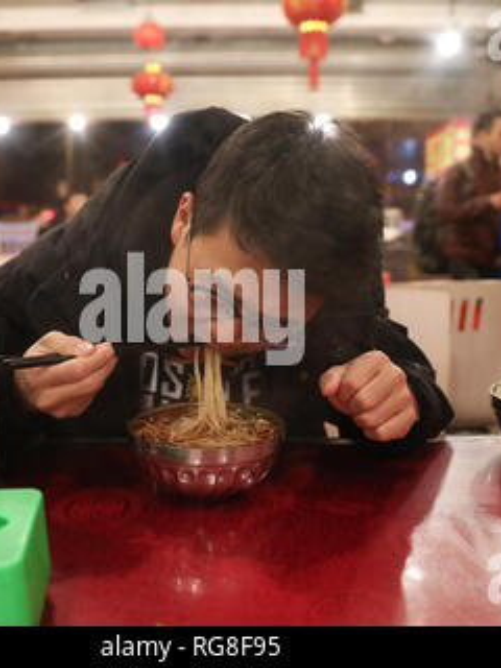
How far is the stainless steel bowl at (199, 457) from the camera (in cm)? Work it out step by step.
Endpoints: (132, 442), (281, 442)
True size ≈ 22.1 cm
Size in the image = 281 − 132 = 149 px
Focal length ≈ 640 px
Distance from the camera = focal length × true size / size in the image = 640 × 22.1 / 149 = 94.9 cm
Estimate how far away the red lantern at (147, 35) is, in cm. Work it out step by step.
Endpoints: (132, 35), (165, 35)
True size ≈ 31.4 cm
Size in the image = 165 − 132 = 33 px
Distance from the camera = focal length × true size / size in the image = 640 × 31.4 / 33 = 609.0 cm
